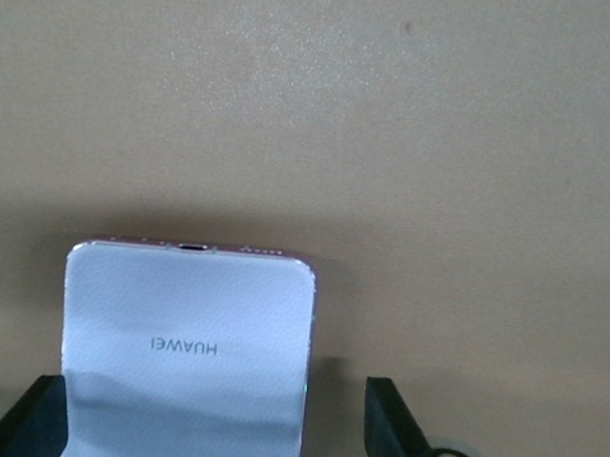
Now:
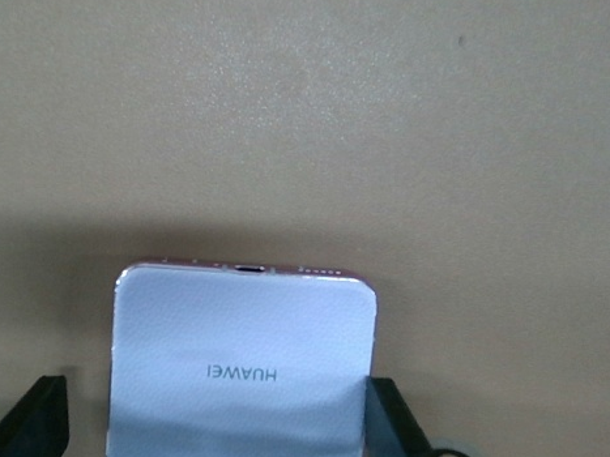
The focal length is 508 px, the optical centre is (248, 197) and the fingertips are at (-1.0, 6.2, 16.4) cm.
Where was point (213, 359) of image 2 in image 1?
[157, 332]
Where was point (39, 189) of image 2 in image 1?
out of view
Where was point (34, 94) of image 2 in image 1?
out of view
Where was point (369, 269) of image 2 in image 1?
[316, 249]
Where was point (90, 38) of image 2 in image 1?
[46, 24]
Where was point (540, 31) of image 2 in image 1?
[485, 19]
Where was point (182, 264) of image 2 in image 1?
[129, 242]
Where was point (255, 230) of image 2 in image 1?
[207, 211]
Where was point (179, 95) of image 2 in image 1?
[132, 80]
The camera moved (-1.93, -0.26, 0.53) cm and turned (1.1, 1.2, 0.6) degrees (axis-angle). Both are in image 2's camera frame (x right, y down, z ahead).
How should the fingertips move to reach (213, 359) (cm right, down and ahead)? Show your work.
Same point in image 1: (157, 332)
Lens distortion: small
Without the rotation = (157, 332) rotated by (-1.1, -1.2, -0.6) degrees = (147, 344)
Disparity in x = 147 − 213 = -66 px
Pixels from centre = 147 − 248 = -101 px
Depth = (focal length × move right − pixels from centre × move ahead) ÷ disparity = (508 × (-1.93) − (-101) × 0.53) ÷ (-66) = (-980.44 − (-53.53)) ÷ (-66) = -926.91 ÷ (-66) = 14.0 cm
Right of the camera = (x − centre x) × depth ÷ focal length = (213 − 248) × 14.0 ÷ 508 = -1.0 cm
Down from the camera = (y − centre y) × depth ÷ focal length = (359 − 197) × 14.0 ÷ 508 = 4.5 cm
From the fingertips = (right, down, depth) − fingertips = (-1.0, 4.5, 14.0) − (-1.0, 6.2, 16.4) = (0.0, -1.7, -2.4) cm
Between the fingers? no
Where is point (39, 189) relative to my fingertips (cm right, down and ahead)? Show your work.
Same point in image 1: out of view, so can't triangulate
Depth by eye ≈ 15.1 cm
Right of the camera = (x − centre x) × depth ÷ focal length = (39 − 248) × 15.1 ÷ 508 = -6.2 cm
Down from the camera = (y − centre y) × depth ÷ focal length = (189 − 197) × 15.1 ÷ 508 = -0.2 cm
From the fingertips = (right, down, depth) − fingertips = (-6.2, -0.2, 15.1) − (-1.0, 6.2, 16.4) = (-5.2, -6.4, -1.3) cm
Between the fingers? no
